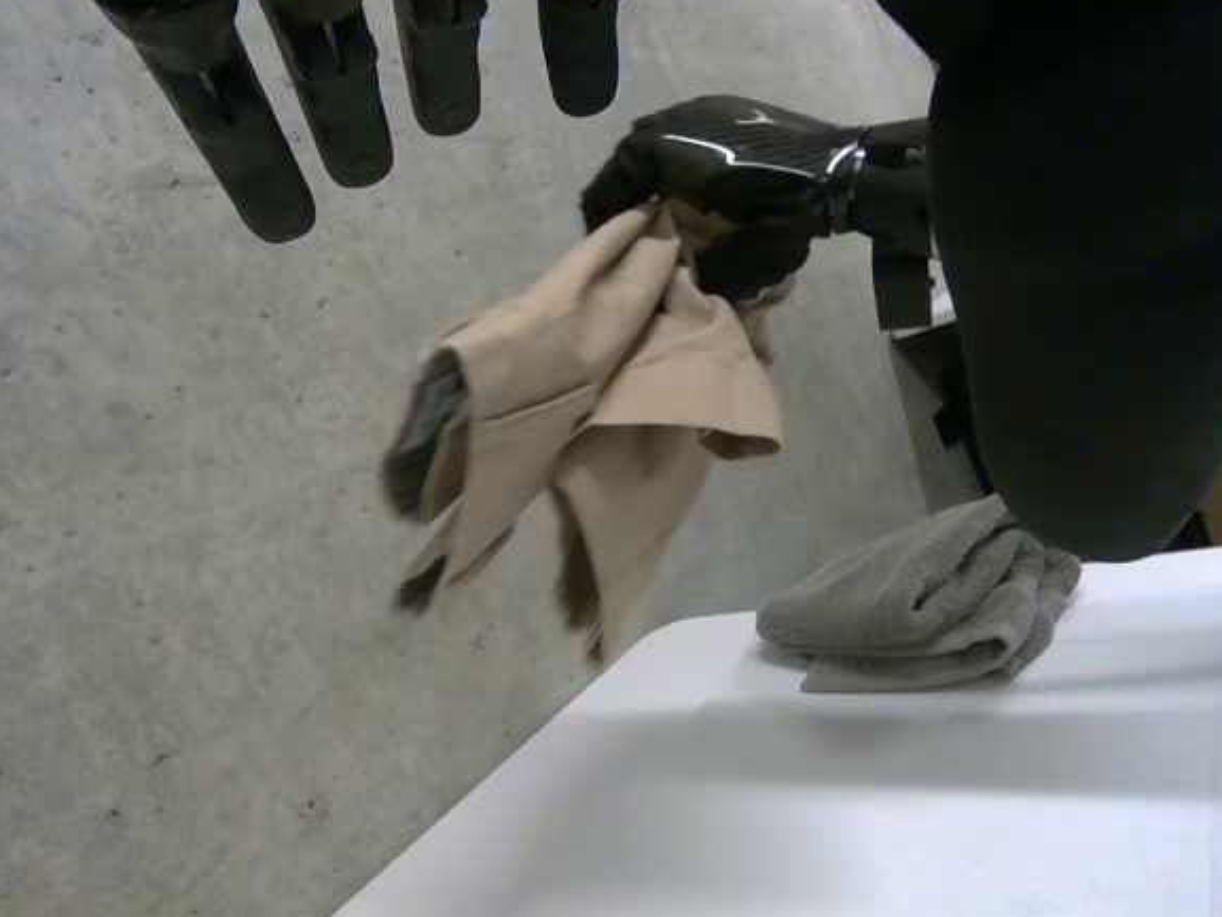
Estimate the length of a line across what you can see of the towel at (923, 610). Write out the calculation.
Physical span ≈ 10.9 cm
Edges: (892, 536), (955, 684)
Span in the image = √((955 - 892)² + (684 - 536)²) = 161 px
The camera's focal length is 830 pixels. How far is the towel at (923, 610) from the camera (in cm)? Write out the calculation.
Depth = focal length · physical span / span in the image = 830 · 10.9 / 161 = 56.2 cm
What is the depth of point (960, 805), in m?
0.45
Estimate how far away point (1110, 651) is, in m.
0.54
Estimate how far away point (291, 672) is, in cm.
63.4
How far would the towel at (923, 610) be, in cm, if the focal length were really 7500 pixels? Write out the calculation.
Depth = focal length · physical span / span in the image = 7500 · 10.9 / 161 = 507.8 cm
